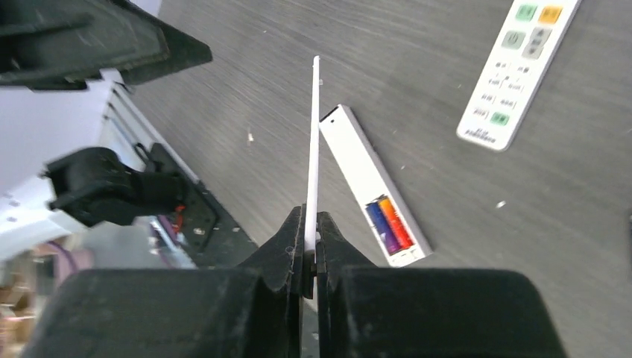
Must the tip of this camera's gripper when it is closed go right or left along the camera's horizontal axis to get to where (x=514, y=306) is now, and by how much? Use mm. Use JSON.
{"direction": "right", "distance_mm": 23}

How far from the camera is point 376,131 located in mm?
295

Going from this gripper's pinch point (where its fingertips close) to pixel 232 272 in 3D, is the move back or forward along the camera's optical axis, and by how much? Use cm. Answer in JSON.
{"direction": "back", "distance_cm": 11.5}

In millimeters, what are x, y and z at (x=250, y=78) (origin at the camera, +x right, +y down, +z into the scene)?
(-83, -125, 397)

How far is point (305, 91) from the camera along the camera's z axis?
345 millimetres

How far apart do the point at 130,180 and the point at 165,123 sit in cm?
15.0

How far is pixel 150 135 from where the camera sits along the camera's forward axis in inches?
21.31

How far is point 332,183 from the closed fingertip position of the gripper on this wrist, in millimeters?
175

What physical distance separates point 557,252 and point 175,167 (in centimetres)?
46.4

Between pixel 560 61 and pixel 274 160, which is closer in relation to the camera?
pixel 560 61

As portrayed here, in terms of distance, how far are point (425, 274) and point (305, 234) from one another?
0.253 ft

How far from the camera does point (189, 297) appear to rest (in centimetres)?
3.2

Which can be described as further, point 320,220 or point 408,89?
point 408,89

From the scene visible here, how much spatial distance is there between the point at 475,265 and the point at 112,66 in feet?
0.907

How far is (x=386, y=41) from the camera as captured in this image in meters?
0.290

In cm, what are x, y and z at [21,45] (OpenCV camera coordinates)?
(-15.7, -7.1, 17.0)

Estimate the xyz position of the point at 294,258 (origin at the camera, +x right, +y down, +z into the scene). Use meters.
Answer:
(-0.006, 0.021, 0.087)

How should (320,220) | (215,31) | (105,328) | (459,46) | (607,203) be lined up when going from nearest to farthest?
(105,328) → (320,220) → (607,203) → (459,46) → (215,31)

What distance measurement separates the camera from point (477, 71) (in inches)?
9.66

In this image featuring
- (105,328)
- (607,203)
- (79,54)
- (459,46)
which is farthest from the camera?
(459,46)

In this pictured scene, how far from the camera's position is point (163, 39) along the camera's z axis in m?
0.179

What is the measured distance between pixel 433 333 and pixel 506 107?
22.7 cm

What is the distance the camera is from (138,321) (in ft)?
0.101

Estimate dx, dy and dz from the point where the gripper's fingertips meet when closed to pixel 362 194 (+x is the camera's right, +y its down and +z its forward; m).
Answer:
(0.042, -0.005, 0.128)

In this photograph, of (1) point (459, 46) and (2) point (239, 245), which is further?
(2) point (239, 245)

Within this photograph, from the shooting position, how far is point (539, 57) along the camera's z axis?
205mm

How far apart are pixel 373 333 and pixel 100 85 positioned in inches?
29.59
